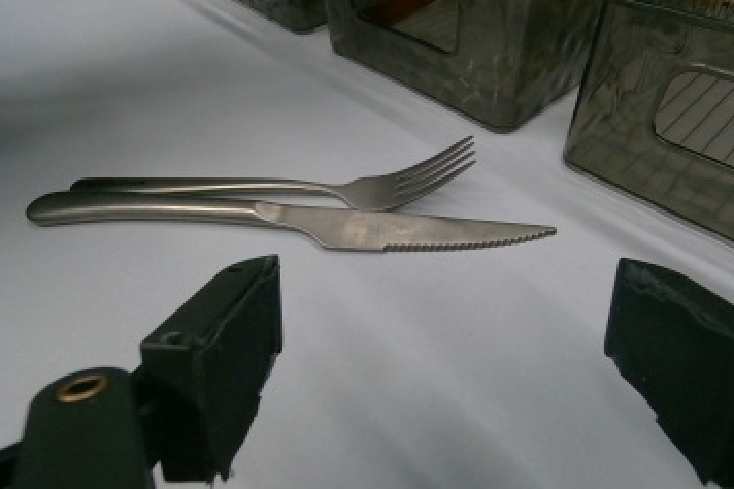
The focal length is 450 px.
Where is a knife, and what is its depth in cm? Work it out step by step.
Position in the image: (343, 230)
Endpoints: (32, 204), (519, 243)
Size in the image = √((519 - 32)² + (243 - 204)²) = 489 px
True size ≈ 21.6 cm
Distance from the camera = focal length · true size / size in the image = 450 · 21.6 / 489 = 19.9 cm
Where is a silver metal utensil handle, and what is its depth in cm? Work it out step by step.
Position in the image: (71, 207)
Endpoints: (29, 207), (252, 209)
Size in the image = √((252 - 29)² + (209 - 207)²) = 223 px
True size ≈ 10.2 cm
Distance from the camera = focal length · true size / size in the image = 450 · 10.2 / 223 = 20.6 cm
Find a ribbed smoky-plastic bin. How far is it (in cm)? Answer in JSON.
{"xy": [489, 56], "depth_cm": 21.0}
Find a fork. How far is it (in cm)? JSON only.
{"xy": [376, 192], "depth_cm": 20.1}
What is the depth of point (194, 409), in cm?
6.5
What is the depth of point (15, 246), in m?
0.193
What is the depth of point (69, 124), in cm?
25.6
